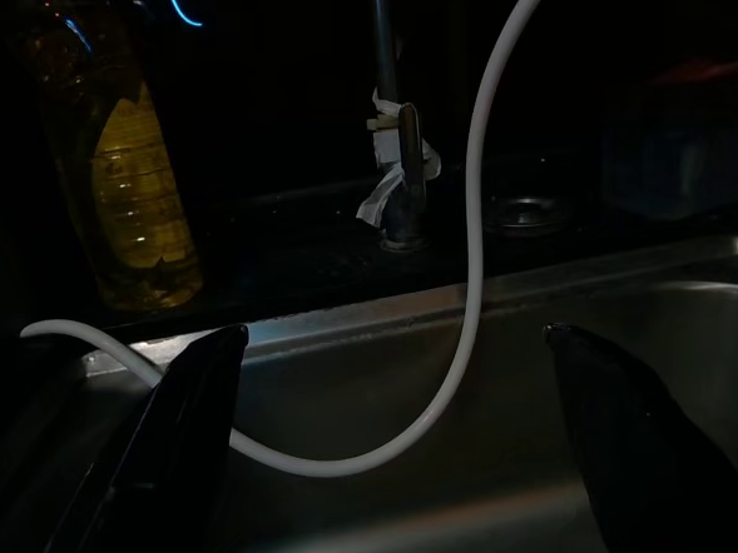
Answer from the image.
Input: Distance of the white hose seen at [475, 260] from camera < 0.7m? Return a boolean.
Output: true
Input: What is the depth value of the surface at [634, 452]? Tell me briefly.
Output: 0.077m or so.
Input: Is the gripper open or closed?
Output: The gripper is open.
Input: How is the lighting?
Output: Very dim, with dark surroundings
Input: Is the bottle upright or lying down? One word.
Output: Upright
